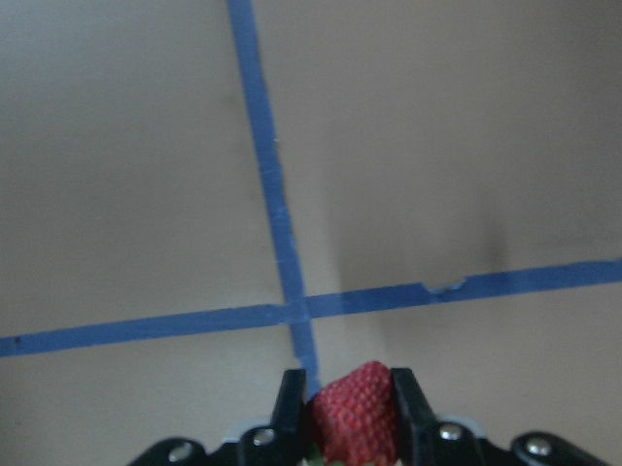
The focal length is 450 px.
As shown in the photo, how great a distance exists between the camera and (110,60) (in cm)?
18.9

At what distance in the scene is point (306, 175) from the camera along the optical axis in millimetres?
186

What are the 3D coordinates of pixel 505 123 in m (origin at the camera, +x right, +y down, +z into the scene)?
(0.074, -0.042, 0.172)

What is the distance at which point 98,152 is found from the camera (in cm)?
19.6

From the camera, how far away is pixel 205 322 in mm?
200

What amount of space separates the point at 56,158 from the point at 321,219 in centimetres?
12.0

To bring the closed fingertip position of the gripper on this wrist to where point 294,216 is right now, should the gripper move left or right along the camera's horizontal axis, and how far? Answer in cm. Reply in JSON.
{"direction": "left", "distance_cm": 1.9}

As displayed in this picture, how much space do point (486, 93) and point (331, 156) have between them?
6.3 cm

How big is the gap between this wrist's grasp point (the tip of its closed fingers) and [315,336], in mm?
38

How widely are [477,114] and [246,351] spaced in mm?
137

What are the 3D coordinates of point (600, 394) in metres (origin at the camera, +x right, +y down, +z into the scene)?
(0.117, 0.065, 0.183)

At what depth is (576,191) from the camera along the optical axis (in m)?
0.173

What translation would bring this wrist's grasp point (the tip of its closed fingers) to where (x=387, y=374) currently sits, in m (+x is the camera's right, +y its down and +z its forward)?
(0.012, -0.012, -0.013)

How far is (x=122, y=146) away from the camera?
19.4 centimetres

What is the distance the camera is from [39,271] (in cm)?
20.8

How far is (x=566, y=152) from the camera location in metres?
0.171

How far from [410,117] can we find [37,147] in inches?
6.38

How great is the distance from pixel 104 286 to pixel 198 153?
2.97 inches

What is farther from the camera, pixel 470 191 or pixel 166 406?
pixel 166 406

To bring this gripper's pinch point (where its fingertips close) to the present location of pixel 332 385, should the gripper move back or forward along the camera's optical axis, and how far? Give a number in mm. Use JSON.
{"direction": "back", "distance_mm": 19}

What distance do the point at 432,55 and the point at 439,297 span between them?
0.095 m

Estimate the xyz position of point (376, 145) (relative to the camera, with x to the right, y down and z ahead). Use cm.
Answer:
(2.6, -3.6, 18.0)

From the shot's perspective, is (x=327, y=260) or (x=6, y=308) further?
(x=6, y=308)

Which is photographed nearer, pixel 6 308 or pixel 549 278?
pixel 549 278

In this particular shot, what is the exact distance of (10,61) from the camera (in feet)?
0.641
